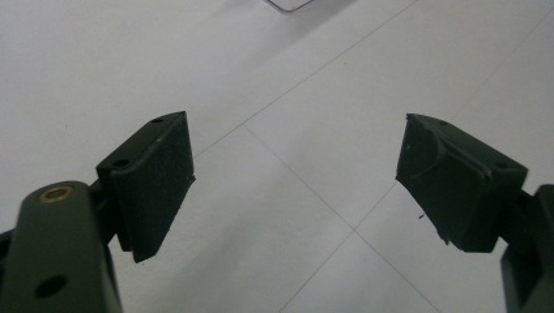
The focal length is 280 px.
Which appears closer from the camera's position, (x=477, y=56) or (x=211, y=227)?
(x=211, y=227)

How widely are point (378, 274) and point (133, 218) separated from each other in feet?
0.387

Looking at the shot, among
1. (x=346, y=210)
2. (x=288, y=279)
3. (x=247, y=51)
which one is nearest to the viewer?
(x=288, y=279)

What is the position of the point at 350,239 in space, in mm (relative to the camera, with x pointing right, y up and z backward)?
(39, -44, -148)

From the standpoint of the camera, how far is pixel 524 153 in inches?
7.20

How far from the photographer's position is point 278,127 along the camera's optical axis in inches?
7.08

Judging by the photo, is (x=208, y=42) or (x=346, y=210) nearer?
(x=346, y=210)

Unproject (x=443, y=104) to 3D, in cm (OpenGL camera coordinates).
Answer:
(11.9, 3.6, -19.9)

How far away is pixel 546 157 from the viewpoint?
18.2cm

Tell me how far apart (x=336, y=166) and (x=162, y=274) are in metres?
0.109

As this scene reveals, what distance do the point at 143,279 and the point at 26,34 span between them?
0.200m

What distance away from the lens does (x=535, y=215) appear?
6.4cm

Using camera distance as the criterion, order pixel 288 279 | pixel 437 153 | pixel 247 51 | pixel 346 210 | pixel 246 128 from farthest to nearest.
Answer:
pixel 247 51, pixel 246 128, pixel 346 210, pixel 288 279, pixel 437 153

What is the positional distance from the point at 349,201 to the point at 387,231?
0.025 metres

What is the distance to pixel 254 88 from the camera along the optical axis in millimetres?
195

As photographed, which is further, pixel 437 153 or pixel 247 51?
pixel 247 51

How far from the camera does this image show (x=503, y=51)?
232 mm

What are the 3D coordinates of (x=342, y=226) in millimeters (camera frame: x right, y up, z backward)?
(36, -38, -151)

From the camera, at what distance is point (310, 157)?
6.72 inches

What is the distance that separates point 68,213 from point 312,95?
0.160m

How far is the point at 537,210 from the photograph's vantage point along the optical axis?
6.4 cm

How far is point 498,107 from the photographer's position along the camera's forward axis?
0.661ft

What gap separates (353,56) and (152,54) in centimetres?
14.9
